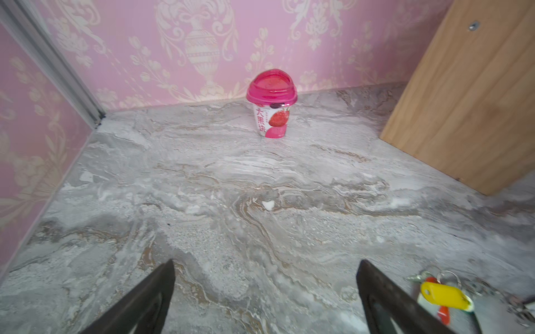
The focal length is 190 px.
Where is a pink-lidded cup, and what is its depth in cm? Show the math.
Pixel: (272, 92)
Endpoints: (253, 111), (297, 95)
Apparent size = √((297 - 253)² + (111 - 95)²) = 47 px
Actual size ≈ 8.9 cm
Depth = focal length × actual size / apparent size = 190 × 8.9 / 47 = 36.0 cm
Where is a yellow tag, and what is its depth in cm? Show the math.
Pixel: (443, 295)
Endpoints: (445, 305), (449, 286)
Apparent size = √((449 - 445)² + (305 - 286)²) = 19 px
Actual size ≈ 2.3 cm
Depth = focal length × actual size / apparent size = 190 × 2.3 / 19 = 23.0 cm
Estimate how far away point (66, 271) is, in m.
0.262
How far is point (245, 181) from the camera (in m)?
0.353
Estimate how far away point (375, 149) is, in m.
0.399
